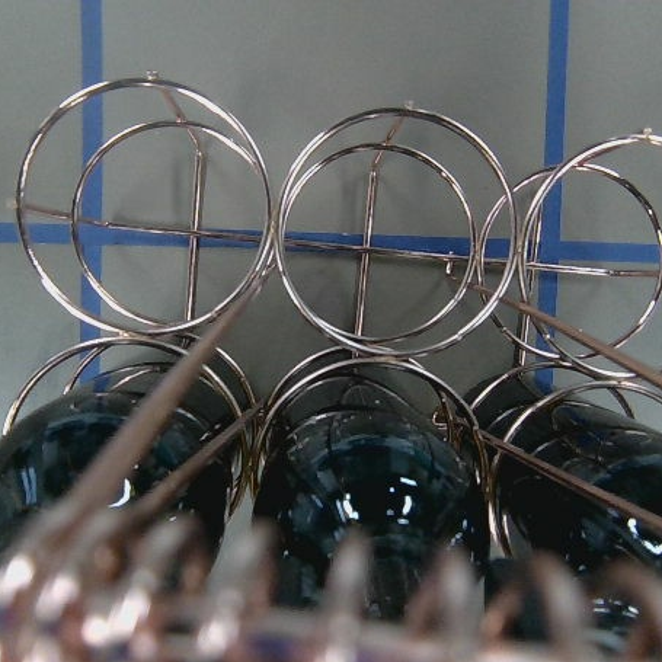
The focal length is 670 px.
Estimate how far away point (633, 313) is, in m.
0.36
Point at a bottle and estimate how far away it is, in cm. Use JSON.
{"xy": [357, 459], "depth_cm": 18.9}
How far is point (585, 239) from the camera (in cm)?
35.5
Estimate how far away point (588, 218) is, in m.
0.35
